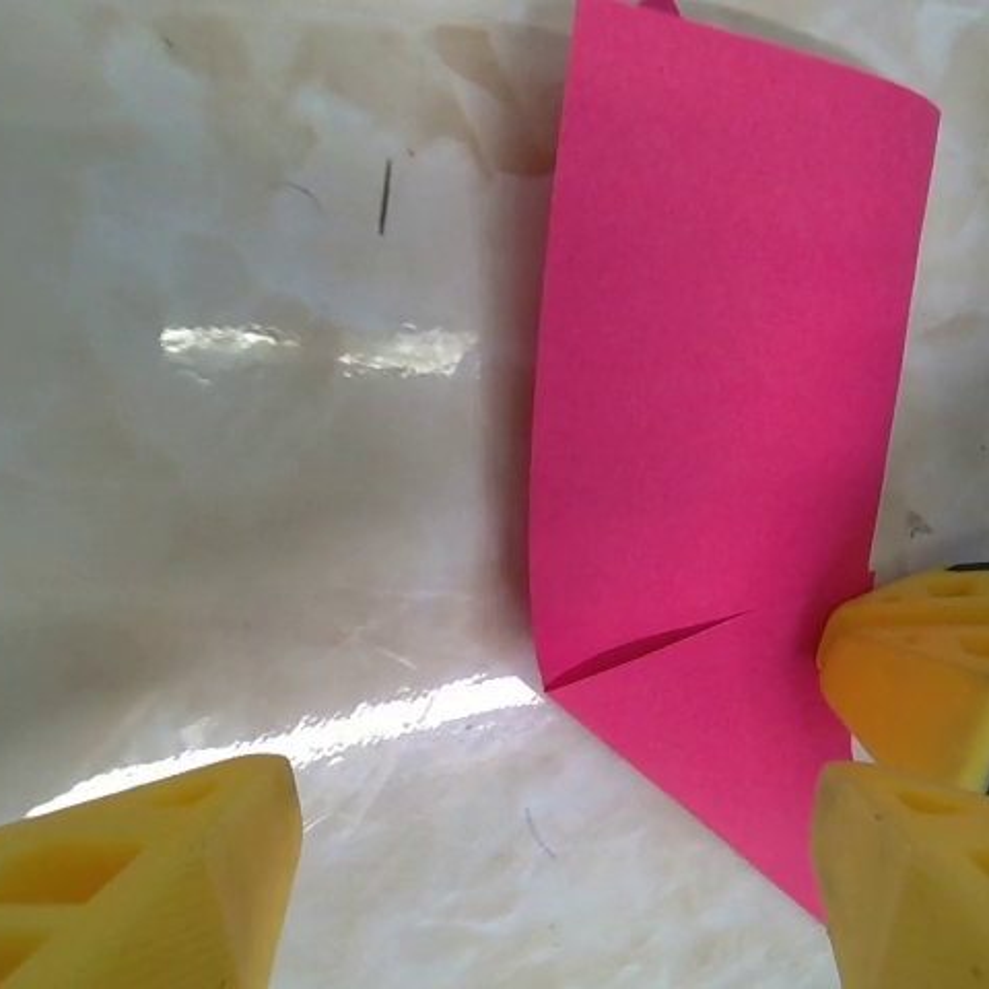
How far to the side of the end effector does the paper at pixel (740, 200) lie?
Right by 0.032 m

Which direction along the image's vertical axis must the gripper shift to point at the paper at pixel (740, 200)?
Up

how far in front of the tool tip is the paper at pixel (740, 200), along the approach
0.082 m

